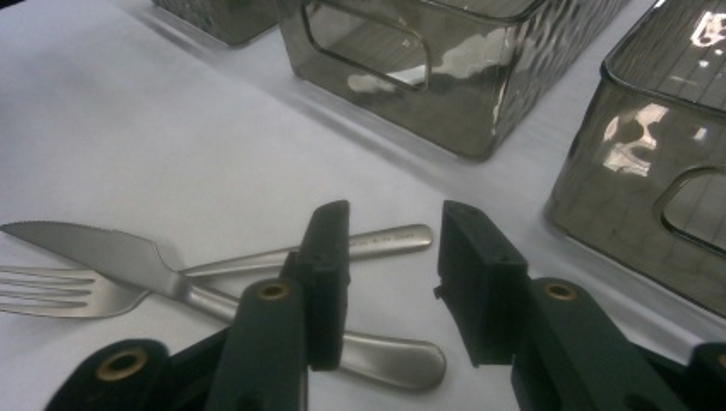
> What distance is pixel (x=416, y=375) from the camera at? Round it. Use a full sentence.
Looking through the camera, pixel (x=416, y=375) is about 0.13m away.
> What distance is pixel (x=651, y=137) from the camera at? Round it. Use a full sentence.
Looking through the camera, pixel (x=651, y=137) is about 0.11m away.
> What distance is pixel (x=202, y=165) from the camera at? Round it. Use a full sentence.
Looking through the camera, pixel (x=202, y=165) is about 0.21m away.
